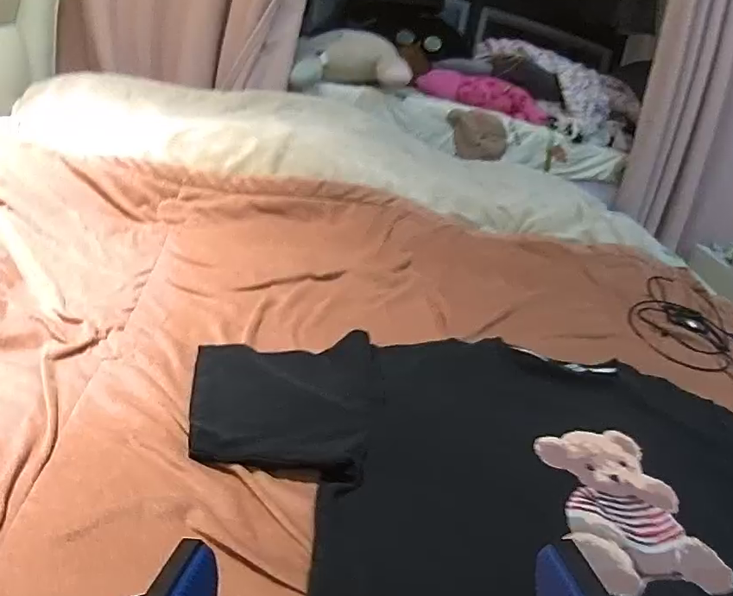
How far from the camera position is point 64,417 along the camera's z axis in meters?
0.41

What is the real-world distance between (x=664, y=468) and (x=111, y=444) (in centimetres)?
54.5

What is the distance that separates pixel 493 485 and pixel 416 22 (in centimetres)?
199.4

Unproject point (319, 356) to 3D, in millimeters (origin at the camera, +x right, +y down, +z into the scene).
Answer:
(-50, 62, 568)

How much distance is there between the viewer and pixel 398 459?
0.44m

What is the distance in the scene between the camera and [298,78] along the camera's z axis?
4.685 ft

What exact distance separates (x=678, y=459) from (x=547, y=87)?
1513mm

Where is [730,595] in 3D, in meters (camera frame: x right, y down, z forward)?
(0.317, 0.237, 0.322)

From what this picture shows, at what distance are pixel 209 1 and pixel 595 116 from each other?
1.28m

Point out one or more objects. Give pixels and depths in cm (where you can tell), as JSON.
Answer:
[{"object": "orange bedspread", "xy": [66, 366], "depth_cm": 48.1}, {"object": "black T-shirt", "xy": [454, 495], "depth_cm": 40.7}, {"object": "coiled black cable", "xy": [687, 321]}]

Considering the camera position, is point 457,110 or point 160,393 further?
point 457,110

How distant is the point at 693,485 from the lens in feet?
1.51

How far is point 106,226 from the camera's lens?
2.461 ft

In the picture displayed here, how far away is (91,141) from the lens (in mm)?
829

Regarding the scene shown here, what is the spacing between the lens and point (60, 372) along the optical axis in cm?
47.0

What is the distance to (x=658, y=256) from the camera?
1054 millimetres

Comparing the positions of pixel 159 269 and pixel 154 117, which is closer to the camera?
pixel 159 269

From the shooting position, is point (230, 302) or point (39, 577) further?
point (230, 302)
